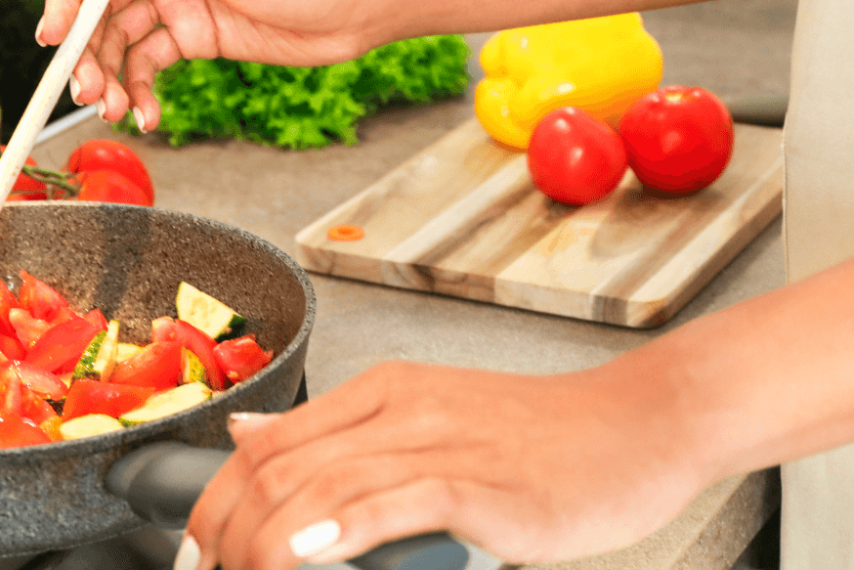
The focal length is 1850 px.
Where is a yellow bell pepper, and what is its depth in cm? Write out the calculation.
Pixel: (564, 72)
Opposite edges: (476, 97), (659, 48)
Size in the image = sqrt((659 - 476)^2 + (97 - 48)^2) = 189 px
Actual size: about 10.0 cm
Depth = focal length * actual size / size in the image = 1850 * 10.0 / 189 = 97.9 cm
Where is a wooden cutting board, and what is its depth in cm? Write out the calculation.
Pixel: (541, 236)
Opposite edges: (295, 236), (773, 219)
Size in the image = sqrt((773 - 295)^2 + (236 - 219)^2) = 478 px
Actual size: about 22.1 cm
Depth = focal length * actual size / size in the image = 1850 * 22.1 / 478 = 85.5 cm
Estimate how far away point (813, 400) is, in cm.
49.6
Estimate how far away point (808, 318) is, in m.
0.499
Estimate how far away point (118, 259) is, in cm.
73.8
